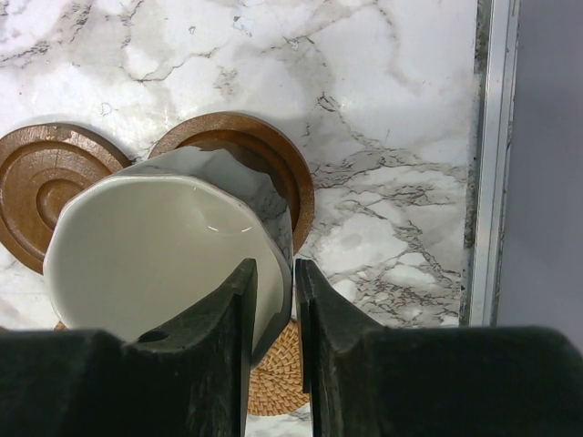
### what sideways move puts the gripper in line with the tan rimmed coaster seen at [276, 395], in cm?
left: 0.7

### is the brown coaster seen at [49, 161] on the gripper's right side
No.

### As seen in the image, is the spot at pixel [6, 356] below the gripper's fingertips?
Yes.

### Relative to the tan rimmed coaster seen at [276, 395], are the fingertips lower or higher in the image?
Higher.

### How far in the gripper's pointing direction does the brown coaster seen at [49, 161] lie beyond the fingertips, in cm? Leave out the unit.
9.3

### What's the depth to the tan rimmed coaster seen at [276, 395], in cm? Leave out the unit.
28.4

